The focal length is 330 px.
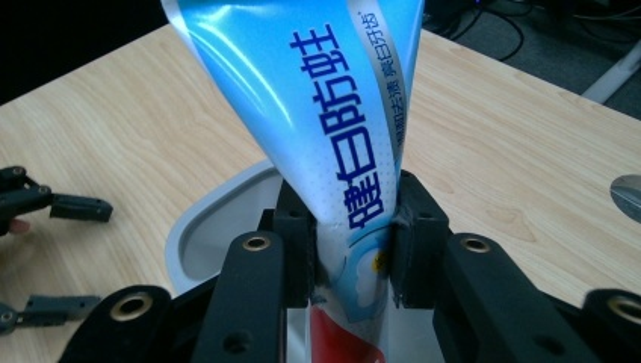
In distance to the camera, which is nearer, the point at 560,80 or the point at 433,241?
the point at 433,241

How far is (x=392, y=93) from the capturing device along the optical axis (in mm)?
81

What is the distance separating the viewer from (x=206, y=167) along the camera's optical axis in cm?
29.9

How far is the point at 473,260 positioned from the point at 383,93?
0.141ft

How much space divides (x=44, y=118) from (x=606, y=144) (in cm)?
55.6

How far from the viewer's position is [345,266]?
8.3cm

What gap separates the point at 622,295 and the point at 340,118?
65 mm

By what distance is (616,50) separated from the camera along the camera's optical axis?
1351 mm

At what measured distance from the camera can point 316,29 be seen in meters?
0.073

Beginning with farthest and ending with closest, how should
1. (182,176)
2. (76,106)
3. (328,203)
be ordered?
(76,106) > (182,176) > (328,203)

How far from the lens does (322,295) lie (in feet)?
0.288

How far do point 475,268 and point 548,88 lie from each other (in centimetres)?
34.8

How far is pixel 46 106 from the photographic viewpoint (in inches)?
14.44

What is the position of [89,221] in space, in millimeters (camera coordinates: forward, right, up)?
(276, -194, -33)

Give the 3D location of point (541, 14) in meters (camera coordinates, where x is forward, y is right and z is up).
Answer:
(1.523, 1.044, 0.787)

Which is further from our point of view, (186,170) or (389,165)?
(186,170)

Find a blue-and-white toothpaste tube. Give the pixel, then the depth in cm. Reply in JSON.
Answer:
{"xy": [333, 120], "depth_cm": 7.5}

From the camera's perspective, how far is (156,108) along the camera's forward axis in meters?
0.350
